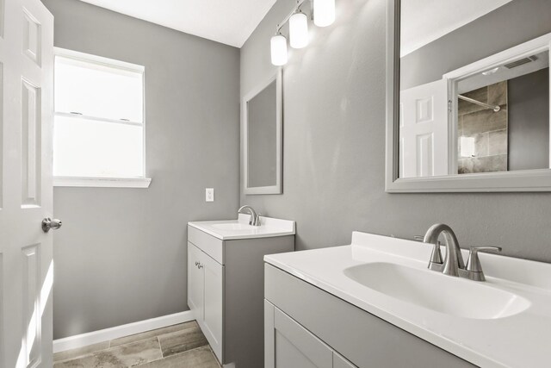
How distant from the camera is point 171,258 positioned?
87.9 inches

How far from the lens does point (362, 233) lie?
1.19 metres

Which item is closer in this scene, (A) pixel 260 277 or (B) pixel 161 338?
(A) pixel 260 277

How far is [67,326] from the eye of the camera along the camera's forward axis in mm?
1875

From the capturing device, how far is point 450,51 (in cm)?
91

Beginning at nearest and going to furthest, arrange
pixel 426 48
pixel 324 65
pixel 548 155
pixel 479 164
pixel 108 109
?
1. pixel 548 155
2. pixel 479 164
3. pixel 426 48
4. pixel 324 65
5. pixel 108 109

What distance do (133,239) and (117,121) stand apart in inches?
36.6

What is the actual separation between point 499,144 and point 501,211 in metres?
0.19

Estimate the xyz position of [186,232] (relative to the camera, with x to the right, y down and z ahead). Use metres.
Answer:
(-0.75, 0.41, 2.28)

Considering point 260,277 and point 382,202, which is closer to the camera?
point 382,202

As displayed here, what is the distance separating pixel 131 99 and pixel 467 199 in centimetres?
236

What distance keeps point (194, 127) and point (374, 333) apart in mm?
2132

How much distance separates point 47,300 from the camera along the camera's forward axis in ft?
4.24

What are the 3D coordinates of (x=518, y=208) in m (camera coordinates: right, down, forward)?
(0.66, 0.07, 0.74)

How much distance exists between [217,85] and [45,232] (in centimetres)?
171

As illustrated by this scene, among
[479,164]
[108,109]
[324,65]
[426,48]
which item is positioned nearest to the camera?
[479,164]

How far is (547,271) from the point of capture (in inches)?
26.4

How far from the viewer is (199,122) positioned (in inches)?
92.7

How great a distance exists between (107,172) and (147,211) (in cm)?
42

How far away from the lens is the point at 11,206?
40.8 inches

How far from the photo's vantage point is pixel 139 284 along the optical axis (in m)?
2.11

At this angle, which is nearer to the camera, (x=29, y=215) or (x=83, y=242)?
(x=29, y=215)

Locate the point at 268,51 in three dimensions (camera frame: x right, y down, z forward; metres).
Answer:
(-0.06, -1.01, 2.05)
